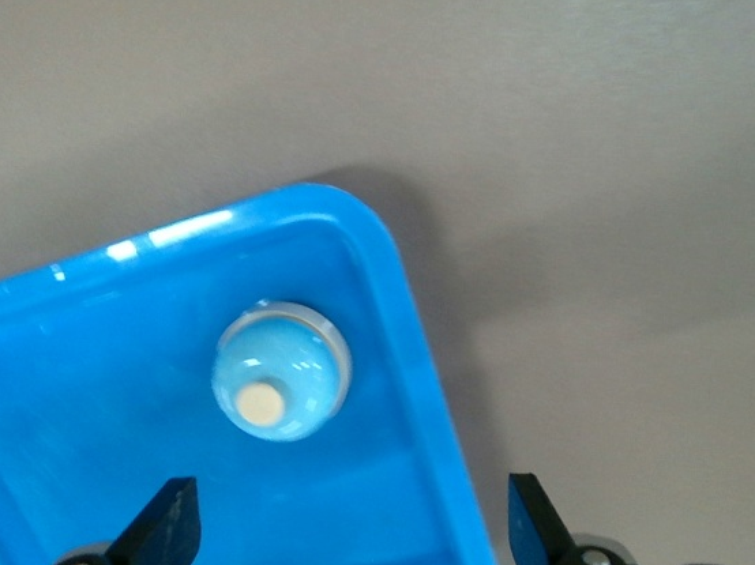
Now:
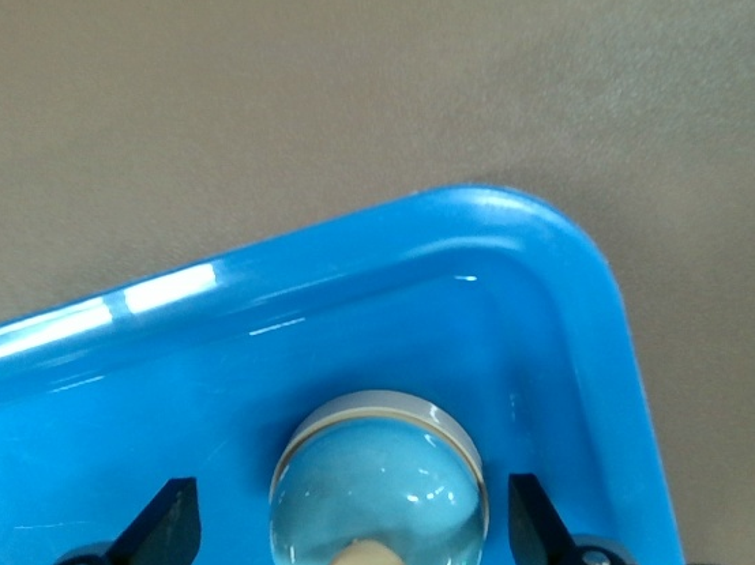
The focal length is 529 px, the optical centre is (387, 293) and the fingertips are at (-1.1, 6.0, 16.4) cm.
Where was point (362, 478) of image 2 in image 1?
[265, 350]
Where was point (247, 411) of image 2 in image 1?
[206, 314]
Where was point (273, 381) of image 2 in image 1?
[220, 295]
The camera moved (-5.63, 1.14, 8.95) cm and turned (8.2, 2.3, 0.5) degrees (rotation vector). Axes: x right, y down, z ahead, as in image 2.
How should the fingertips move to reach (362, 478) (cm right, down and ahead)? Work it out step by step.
Match in image 1: (265, 350)
Lens distortion: small
With the camera's turn undone = (265, 350) rotated by (-8.2, -2.3, -0.5) degrees = (240, 431)
Disparity in x = 240 − 362 = -122 px
Pixels from centre = 240 − 387 = -147 px
Depth = (focal length × move right − pixels from centre × move ahead) / disparity = (529 × (-5.63) − (-147) × 8.95) / (-122) = (-2978.27 − (-1315.65)) / (-122) = -1662.62 / (-122) = 13.6 cm
Right of the camera = (x − centre x) × depth / focal length = (362 − 387) × 13.6 / 529 = -0.6 cm
Down from the camera = (y − centre y) × depth / focal length = (478 − 293) × 13.6 / 529 = 4.8 cm
From the fingertips = (right, down, depth) − fingertips = (-0.6, 4.8, 13.6) − (-1.1, 6.0, 16.4) = (0.5, -1.2, -2.8) cm
Is that point where the fingertips would close? maybe
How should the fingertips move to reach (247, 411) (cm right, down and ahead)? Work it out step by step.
Match in image 1: (206, 314)
Lens distortion: small
With the camera's turn undone = (206, 314) rotated by (-8.2, -2.3, -0.5) degrees = (179, 393)
Disparity in x = 179 − 247 = -68 px
Pixels from centre = 179 − 387 = -208 px
Depth = (focal length × move right − pixels from centre × move ahead) / disparity = (529 × (-5.63) − (-208) × 8.95) / (-68) = (-2978.27 − (-1861.6)) / (-68) = -1116.67 / (-68) = 16.4 cm
Right of the camera = (x − centre x) × depth / focal length = (247 − 387) × 16.4 / 529 = -4.3 cm
Down from the camera = (y − centre y) × depth / focal length = (411 − 293) × 16.4 / 529 = 3.7 cm
From the fingertips = (right, down, depth) − fingertips = (-4.3, 3.7, 16.4) − (-1.1, 6.0, 16.4) = (-3.2, -2.3, 0.0) cm
Is that point where the fingertips would close? no
